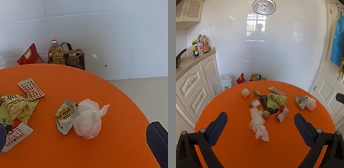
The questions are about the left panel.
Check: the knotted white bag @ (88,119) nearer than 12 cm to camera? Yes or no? no
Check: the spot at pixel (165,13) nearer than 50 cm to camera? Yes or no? no
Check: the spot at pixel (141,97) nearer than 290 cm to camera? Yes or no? yes
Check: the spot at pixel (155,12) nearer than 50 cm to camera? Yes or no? no
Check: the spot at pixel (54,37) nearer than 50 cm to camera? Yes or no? no
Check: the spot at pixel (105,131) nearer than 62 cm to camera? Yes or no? yes
